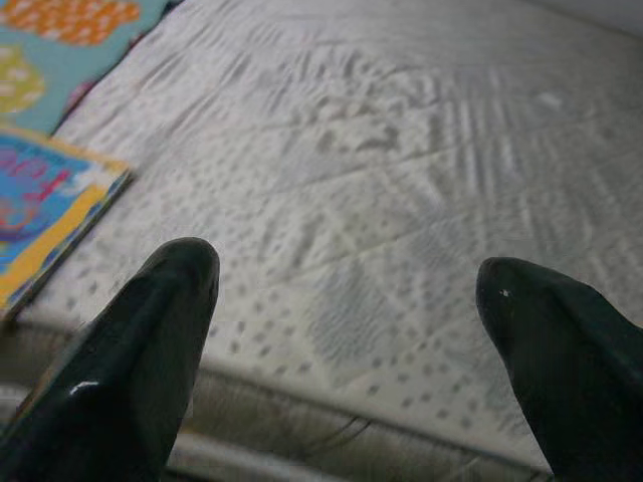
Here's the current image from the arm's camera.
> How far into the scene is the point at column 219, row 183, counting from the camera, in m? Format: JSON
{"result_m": 0.414}
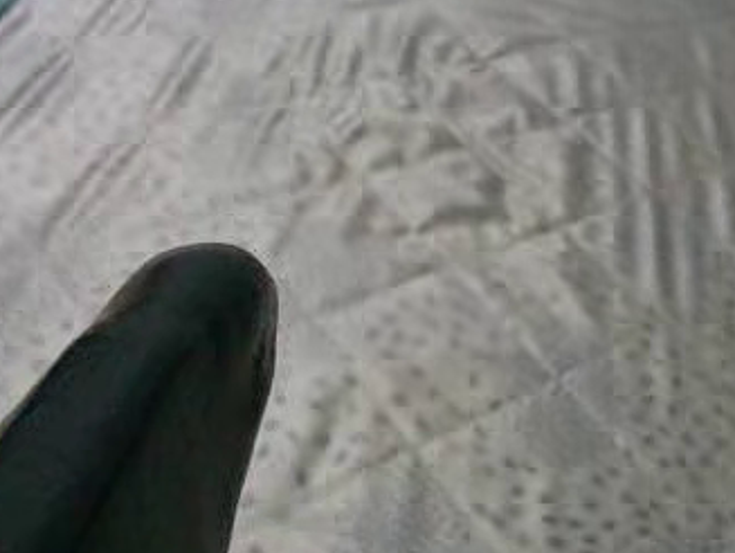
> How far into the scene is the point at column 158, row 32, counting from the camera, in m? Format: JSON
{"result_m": 0.696}
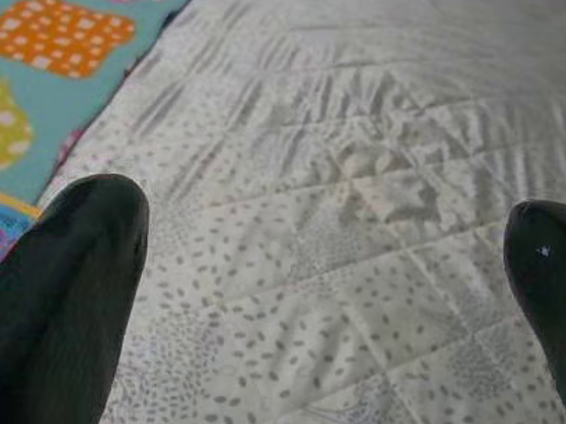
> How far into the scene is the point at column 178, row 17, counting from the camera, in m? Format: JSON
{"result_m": 0.727}
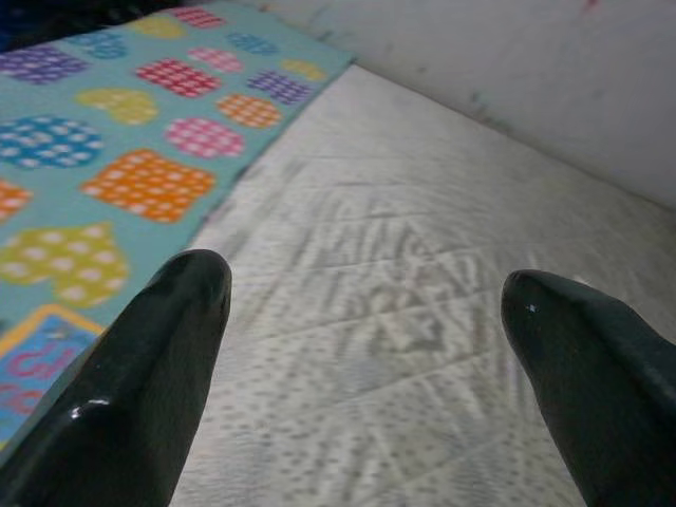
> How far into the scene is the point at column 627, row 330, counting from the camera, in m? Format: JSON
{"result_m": 0.069}
